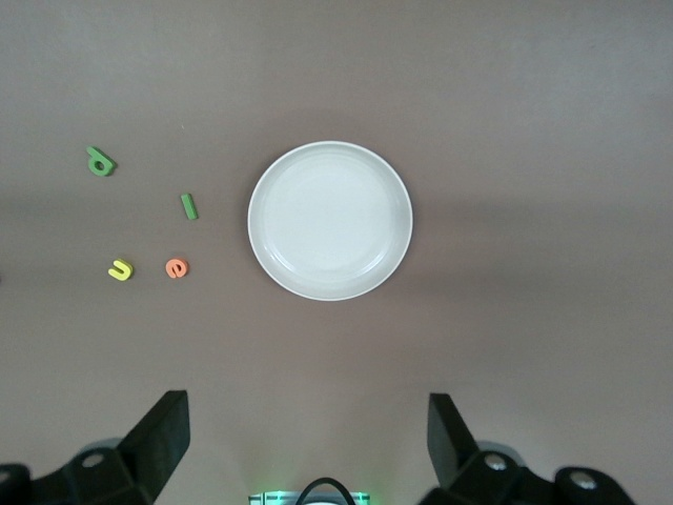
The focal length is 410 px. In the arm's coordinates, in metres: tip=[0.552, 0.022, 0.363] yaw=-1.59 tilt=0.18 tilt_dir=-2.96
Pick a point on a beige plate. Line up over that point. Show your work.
Beige plate: pixel (330, 220)
Spot straight below the gripper: (316, 217)
Gap right in the image ≈ 0.017 m
Gap up in the image ≈ -0.004 m
Image right, in the arm's axes = (cos(yaw), sin(yaw)) = (cos(-1.59), sin(-1.59)) = (-0.019, -1.000)
Image up, in the arm's axes = (-sin(yaw), cos(yaw)) = (1.000, -0.019)
Move = gap right × image right + gap up × image up = 0.017 × (-0.019, -1.000) + (-0.004) × (1.000, -0.019) = (-0.004, -0.017) m
New position = tip + move = (0.552, 0.022) + (-0.004, -0.017) = (0.548, 0.005) m
Length of the move = √((-0.004)² + (-0.017)²) = 0.017 m
Lined up to begin with (within 0.02 m)? 0.017 < 0.02, so yes
